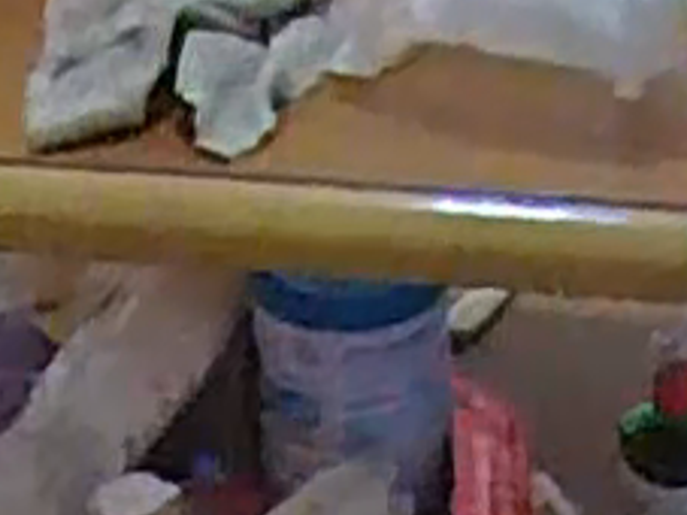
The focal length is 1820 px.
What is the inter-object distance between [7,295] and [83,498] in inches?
9.31

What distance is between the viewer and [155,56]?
81.9 cm

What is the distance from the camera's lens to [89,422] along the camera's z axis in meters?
1.07

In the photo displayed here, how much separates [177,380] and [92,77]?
0.944ft

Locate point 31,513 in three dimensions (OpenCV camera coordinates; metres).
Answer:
(-0.173, 0.142, 1.029)

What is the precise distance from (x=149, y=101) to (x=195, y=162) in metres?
0.04

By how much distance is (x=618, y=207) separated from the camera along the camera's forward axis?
2.506 feet

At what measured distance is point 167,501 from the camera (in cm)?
103.2

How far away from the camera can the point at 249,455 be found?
44.18 inches

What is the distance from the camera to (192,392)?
42.65 inches

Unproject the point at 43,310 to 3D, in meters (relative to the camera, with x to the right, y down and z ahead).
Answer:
(-0.192, 0.034, 1.189)

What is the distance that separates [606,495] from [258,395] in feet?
0.75

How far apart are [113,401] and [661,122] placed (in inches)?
16.18

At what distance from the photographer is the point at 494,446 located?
3.935 ft

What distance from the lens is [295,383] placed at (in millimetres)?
1088

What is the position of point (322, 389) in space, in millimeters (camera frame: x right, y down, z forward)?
(-12, 79, 1101)

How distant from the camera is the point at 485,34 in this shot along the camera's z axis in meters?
0.83
